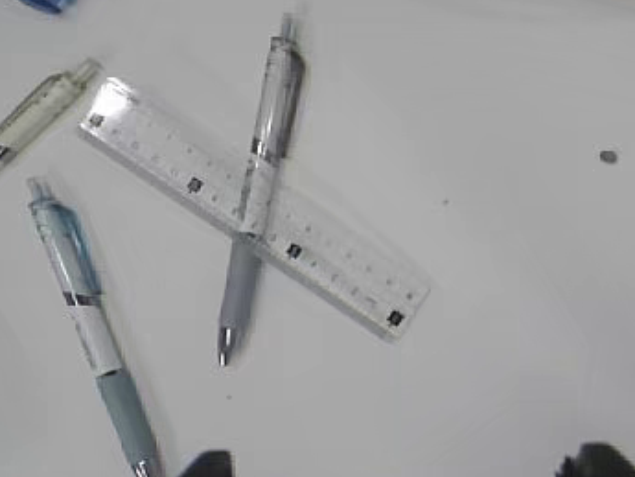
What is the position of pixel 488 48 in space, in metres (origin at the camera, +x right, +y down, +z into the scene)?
(0.069, -0.077, 0.366)

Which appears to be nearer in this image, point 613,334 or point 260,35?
point 613,334

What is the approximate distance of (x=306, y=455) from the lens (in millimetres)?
370

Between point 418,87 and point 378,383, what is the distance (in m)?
0.12

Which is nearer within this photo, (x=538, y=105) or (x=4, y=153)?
(x=538, y=105)

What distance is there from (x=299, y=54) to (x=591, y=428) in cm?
19.6

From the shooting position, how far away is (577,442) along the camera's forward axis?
0.34 meters

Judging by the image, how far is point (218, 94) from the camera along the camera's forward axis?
0.40 meters

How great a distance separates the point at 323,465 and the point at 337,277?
77 mm

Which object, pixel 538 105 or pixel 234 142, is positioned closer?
pixel 538 105

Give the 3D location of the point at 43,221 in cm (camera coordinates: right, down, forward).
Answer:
(-11.8, -0.7, 40.8)

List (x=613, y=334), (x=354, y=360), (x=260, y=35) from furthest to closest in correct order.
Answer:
(x=260, y=35) > (x=354, y=360) > (x=613, y=334)

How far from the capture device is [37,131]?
422 mm

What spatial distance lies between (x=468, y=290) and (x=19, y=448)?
21.1cm

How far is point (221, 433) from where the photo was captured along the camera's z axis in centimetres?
38.2

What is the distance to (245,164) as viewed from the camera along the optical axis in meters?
0.39

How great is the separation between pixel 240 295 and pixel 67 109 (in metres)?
0.12

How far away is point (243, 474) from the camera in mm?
377

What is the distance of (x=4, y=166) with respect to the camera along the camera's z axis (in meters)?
0.43

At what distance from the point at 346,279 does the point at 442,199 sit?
0.166 ft

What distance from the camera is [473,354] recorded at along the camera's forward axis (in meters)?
0.35

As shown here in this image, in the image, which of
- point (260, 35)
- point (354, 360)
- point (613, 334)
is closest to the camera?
point (613, 334)

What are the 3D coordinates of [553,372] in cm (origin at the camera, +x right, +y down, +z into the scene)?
(9.1, 5.2, 34.2)
